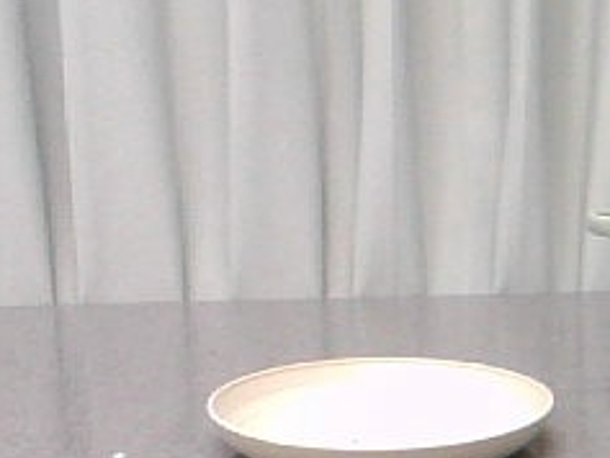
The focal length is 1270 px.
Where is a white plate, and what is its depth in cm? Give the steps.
Location: (369, 418)
Edge pixels: (214, 419), (541, 419)
Size in pixels = 541 − 214 = 327 px
Actual size ≈ 18.6 cm
Depth = focal length × actual size ÷ size in pixels = 1270 × 18.6 ÷ 327 = 72.2 cm
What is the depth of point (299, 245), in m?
1.185
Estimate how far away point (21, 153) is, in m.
1.144
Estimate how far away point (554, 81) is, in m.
1.164
